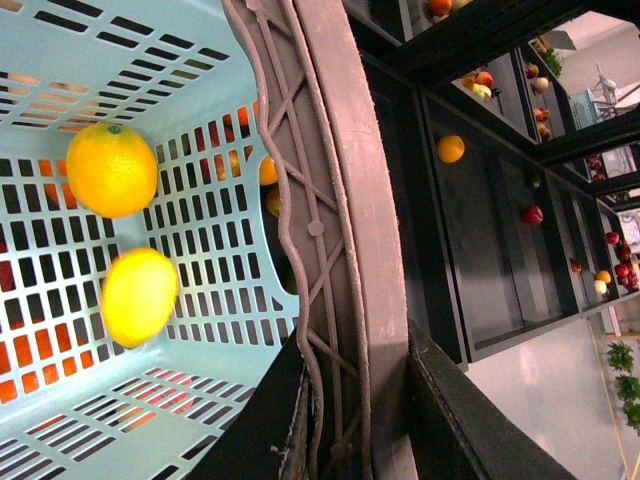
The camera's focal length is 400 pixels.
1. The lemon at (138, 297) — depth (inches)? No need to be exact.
approximately 12 inches
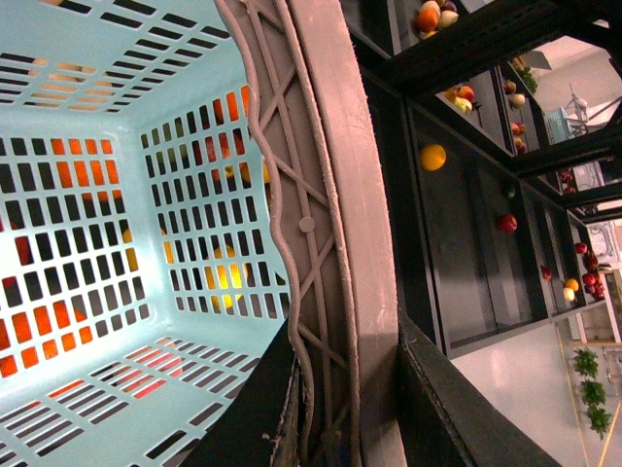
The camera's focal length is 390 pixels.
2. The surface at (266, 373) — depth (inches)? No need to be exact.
approximately 3 inches
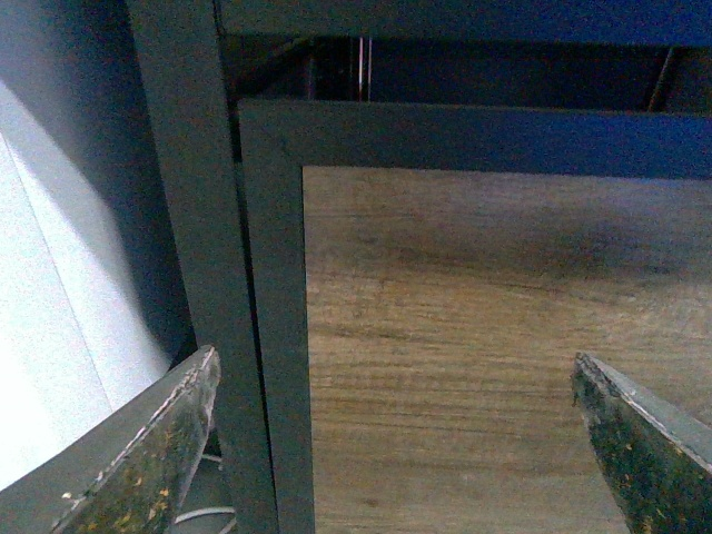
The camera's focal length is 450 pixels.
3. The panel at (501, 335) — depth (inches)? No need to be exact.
approximately 11 inches
